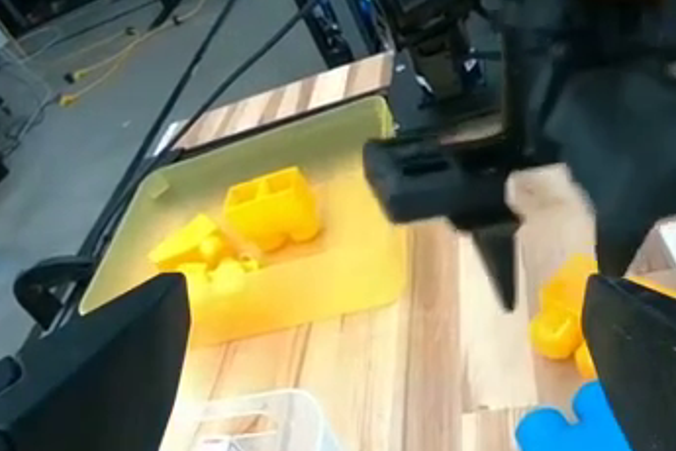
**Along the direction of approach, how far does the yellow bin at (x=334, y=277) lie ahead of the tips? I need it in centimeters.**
29.3 centimeters.

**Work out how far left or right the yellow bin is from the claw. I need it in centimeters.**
Left by 1.2 centimeters.

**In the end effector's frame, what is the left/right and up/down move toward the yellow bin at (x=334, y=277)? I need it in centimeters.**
Left by 1.2 centimeters, then down by 14.5 centimeters.

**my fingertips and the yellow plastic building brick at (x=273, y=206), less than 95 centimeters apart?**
Yes.

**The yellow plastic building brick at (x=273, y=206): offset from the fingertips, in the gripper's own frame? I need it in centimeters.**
Left by 6.2 centimeters, then down by 13.0 centimeters, then forward by 38.8 centimeters.

